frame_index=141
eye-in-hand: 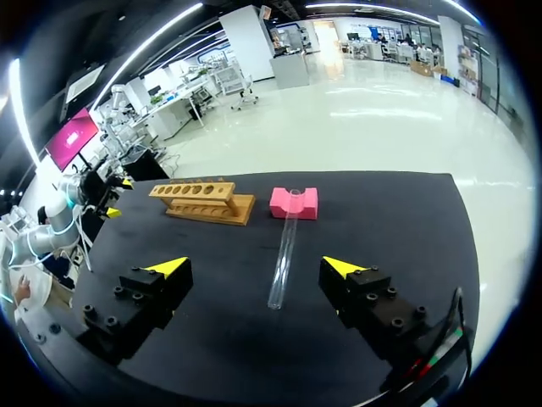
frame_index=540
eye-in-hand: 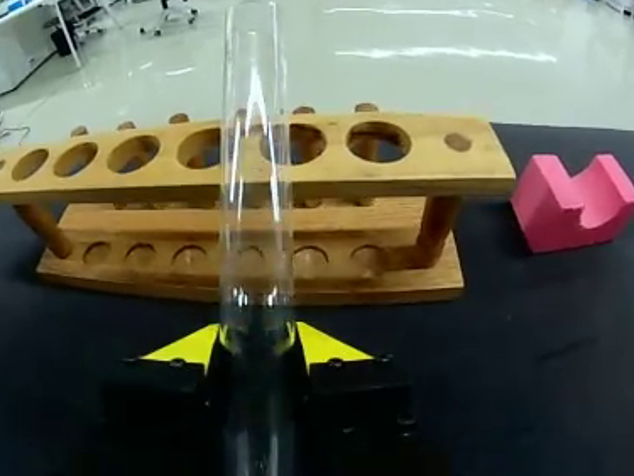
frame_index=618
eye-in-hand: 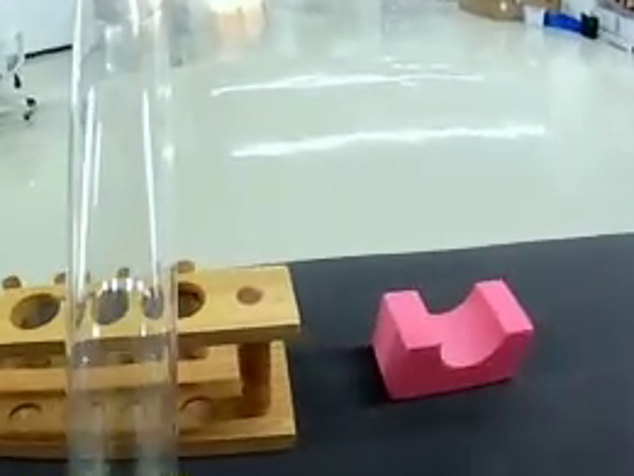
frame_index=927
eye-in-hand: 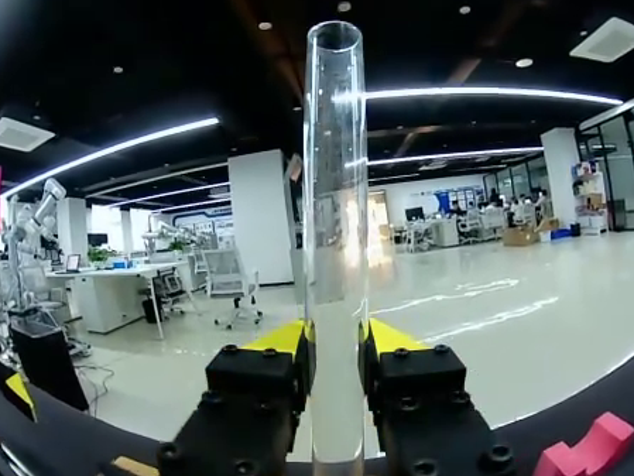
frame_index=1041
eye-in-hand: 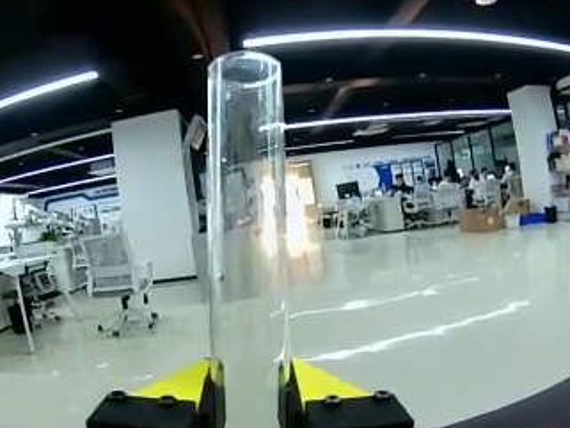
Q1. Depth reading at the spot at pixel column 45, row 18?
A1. 2.28 metres

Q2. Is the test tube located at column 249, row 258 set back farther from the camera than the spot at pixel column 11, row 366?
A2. No

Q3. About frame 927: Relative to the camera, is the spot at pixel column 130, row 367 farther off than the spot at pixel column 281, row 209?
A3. No

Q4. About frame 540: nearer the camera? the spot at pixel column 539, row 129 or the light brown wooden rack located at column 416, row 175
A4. The light brown wooden rack located at column 416, row 175

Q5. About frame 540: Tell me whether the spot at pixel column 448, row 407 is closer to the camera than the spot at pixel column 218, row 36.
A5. Yes

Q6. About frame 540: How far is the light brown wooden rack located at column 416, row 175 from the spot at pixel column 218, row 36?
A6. 2.79 metres

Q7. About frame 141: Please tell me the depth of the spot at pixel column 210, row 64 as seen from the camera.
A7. 3.73 metres

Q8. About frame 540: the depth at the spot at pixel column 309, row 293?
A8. 0.16 metres

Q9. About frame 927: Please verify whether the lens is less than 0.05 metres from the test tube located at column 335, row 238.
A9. No

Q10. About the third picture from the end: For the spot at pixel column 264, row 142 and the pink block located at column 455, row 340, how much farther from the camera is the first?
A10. 2.23 metres

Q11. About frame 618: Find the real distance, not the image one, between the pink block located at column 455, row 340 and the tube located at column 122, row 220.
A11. 0.22 metres

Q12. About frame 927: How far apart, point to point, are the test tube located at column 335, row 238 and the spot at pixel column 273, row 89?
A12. 3.58 metres

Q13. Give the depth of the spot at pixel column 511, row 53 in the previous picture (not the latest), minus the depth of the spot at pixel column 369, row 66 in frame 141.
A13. -0.80 metres

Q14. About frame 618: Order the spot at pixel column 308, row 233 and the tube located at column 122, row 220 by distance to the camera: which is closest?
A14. The tube located at column 122, row 220

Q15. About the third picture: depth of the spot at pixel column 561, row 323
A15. 0.32 metres

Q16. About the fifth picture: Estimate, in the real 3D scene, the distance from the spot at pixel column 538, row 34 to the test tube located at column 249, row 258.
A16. 5.34 metres

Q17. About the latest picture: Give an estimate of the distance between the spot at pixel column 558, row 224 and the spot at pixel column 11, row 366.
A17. 6.82 metres

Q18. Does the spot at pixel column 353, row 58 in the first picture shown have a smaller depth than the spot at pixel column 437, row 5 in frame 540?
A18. No

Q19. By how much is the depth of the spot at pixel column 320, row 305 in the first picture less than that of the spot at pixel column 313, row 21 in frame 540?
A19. 2.21 metres

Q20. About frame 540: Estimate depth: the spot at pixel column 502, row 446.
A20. 0.12 metres

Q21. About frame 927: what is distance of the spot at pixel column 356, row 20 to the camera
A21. 2.22 metres

